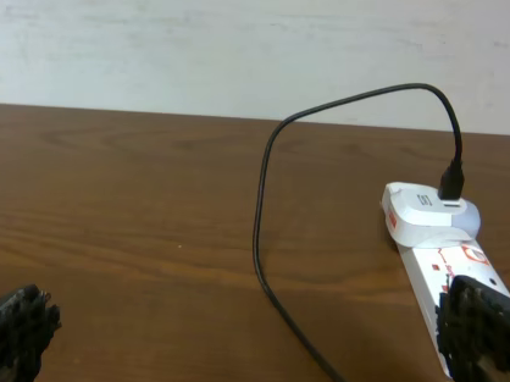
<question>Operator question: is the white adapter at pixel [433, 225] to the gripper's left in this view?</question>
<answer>no</answer>
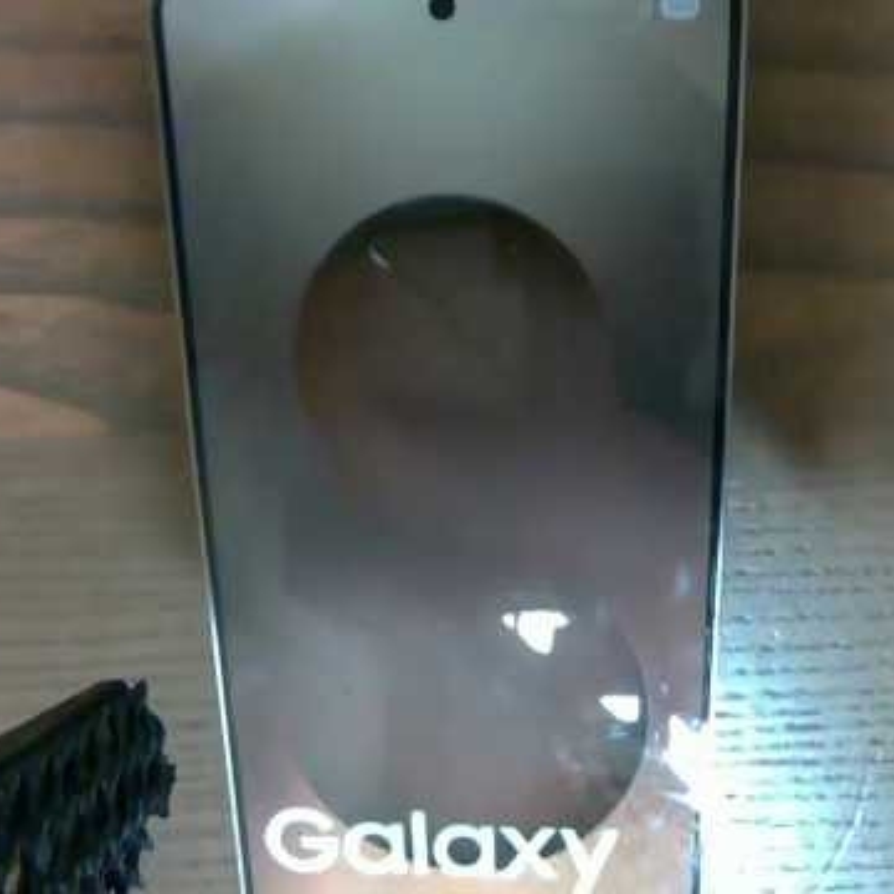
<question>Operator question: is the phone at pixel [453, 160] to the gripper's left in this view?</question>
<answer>yes</answer>
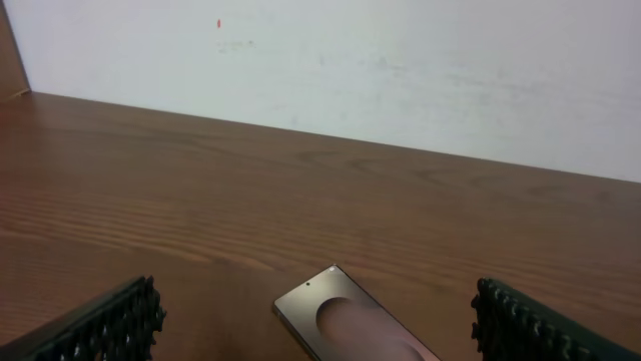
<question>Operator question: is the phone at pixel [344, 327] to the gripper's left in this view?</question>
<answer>no</answer>
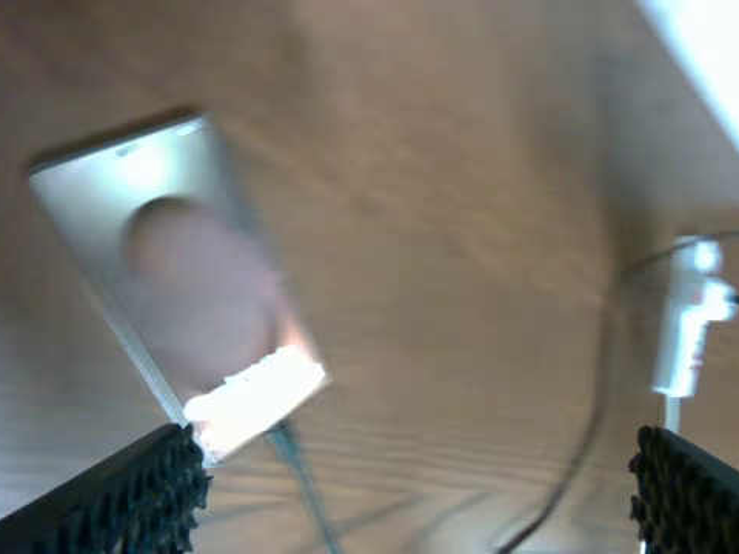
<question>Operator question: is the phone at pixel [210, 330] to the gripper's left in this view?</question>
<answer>yes</answer>
